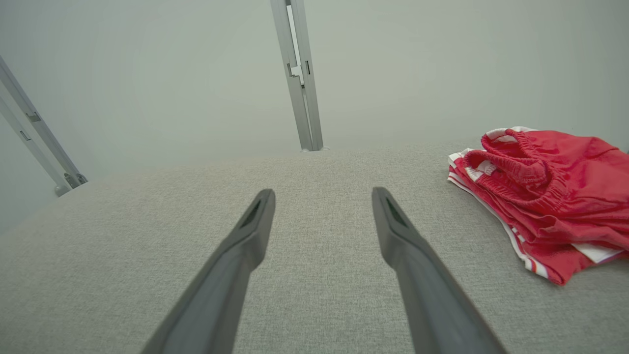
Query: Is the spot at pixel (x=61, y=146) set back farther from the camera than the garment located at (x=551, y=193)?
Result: Yes
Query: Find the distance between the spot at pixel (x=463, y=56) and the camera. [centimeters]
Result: 61.1cm
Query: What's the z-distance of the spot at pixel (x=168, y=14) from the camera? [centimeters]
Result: 65.2cm
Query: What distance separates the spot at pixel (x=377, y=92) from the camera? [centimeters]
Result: 68.3cm
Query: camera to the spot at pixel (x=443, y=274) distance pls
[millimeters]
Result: 66mm
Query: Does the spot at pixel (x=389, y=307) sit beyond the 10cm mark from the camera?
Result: Yes
